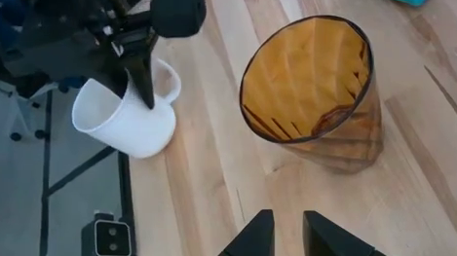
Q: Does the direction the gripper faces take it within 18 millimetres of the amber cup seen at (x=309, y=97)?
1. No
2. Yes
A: 1.
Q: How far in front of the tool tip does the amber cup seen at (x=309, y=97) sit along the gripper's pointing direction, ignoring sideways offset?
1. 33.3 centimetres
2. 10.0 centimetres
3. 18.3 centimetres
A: 3.
